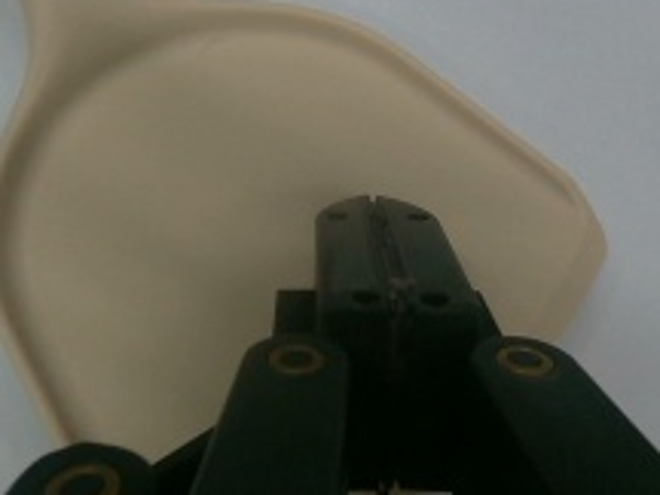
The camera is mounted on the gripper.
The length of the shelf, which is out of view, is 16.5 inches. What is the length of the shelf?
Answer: 16.5 inches
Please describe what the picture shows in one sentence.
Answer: The picture shows a dark mechanical gripper positioned over a shallow, beige, rimmed object that rests on a pale surface.
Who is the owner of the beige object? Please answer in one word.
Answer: Unknown
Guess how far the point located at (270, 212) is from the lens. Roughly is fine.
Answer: Depth: 0.13 metres.
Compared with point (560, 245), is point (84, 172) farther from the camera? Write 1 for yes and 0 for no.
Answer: 0
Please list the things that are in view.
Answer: A dark gripper, a beige object with a raised rim, and a pale surface are in view.
